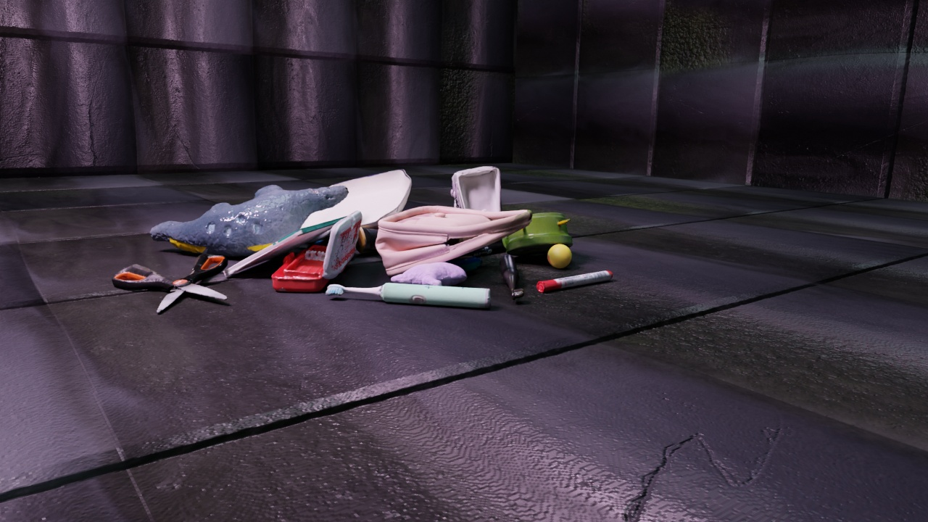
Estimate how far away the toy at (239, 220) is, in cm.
117.0
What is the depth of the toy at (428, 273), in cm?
95.4
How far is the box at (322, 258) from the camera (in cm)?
101.2
